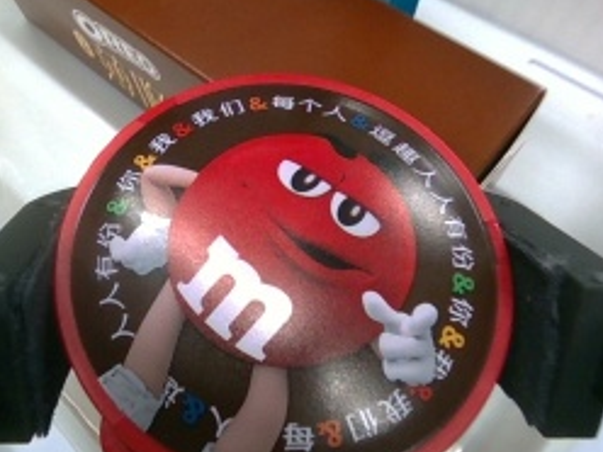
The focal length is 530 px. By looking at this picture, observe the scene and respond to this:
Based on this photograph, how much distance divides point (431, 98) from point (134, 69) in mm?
89

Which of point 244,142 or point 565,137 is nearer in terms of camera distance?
point 244,142

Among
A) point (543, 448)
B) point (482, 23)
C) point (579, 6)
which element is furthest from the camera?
point (482, 23)

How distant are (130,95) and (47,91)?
0.04m

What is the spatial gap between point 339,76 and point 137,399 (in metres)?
0.09

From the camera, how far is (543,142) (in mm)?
188

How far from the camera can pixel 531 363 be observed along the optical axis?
0.08 m

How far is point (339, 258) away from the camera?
0.08 metres

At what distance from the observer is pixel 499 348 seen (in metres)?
0.08

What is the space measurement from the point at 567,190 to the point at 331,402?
140mm

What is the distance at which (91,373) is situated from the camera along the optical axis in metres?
0.07

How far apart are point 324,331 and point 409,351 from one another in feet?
0.04

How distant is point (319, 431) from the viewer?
0.07 metres

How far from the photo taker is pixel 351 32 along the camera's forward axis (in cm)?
13.4

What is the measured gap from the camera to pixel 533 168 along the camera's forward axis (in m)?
0.18

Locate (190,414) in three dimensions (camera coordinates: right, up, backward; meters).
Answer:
(-0.015, -0.025, -0.069)

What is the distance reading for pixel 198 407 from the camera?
0.228 feet

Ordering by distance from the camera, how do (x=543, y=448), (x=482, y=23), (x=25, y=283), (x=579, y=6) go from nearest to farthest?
(x=25, y=283) < (x=543, y=448) < (x=579, y=6) < (x=482, y=23)

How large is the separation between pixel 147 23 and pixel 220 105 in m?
0.07

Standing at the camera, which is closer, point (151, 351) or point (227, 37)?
point (151, 351)

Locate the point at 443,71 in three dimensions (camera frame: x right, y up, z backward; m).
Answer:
(0.033, 0.037, -0.129)

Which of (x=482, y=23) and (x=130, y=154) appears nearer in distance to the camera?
(x=130, y=154)

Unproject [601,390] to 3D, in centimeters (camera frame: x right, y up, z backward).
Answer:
(4.0, -2.2, -7.7)
